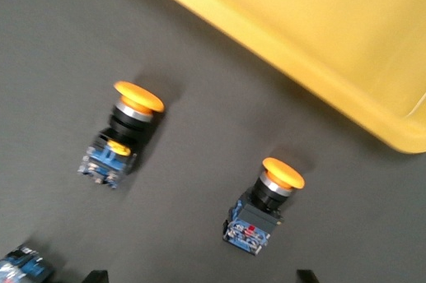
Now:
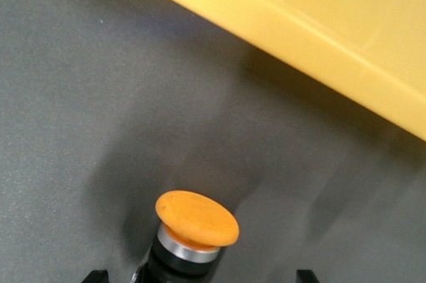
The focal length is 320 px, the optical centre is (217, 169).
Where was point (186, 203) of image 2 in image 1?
[131, 87]
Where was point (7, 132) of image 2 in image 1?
[42, 37]
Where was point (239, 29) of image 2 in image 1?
out of view
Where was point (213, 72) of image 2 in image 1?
[158, 16]
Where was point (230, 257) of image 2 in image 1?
[162, 139]
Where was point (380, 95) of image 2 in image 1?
[238, 30]
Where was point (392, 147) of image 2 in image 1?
[273, 80]
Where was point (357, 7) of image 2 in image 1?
out of view
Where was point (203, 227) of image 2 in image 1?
[135, 95]
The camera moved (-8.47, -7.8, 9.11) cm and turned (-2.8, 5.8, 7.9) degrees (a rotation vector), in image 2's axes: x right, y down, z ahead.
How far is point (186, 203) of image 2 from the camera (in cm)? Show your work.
Match in image 1: (131, 87)
Lens distortion: small
With the camera's turn undone = (131, 87) rotated by (2.8, -5.8, -7.9) degrees = (82, 83)
Shift in y = 83 - 203 = -120 px
Pixels from centre = 83 - 169 = -86 px
Depth = (focal length * move down - pixels from centre * move ahead) / shift = (320 * (-7.8) - (-86) * 9.11) / (-120) = (-2496 - (-783.46)) / (-120) = -1712.54 / (-120) = 14.3 cm
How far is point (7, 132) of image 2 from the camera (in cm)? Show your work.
Match in image 1: (42, 37)
Lens distortion: small
With the camera's turn undone = (42, 37) rotated by (2.8, -5.8, -7.9) degrees = (-27, 39)
Shift in y = 39 - 132 = -93 px
Pixels from centre = 39 - 169 = -130 px
Depth = (focal length * move down - pixels from centre * move ahead) / shift = (320 * (-7.8) - (-130) * 9.11) / (-93) = (-2496 - (-1184.3)) / (-93) = -1311.7 / (-93) = 14.1 cm
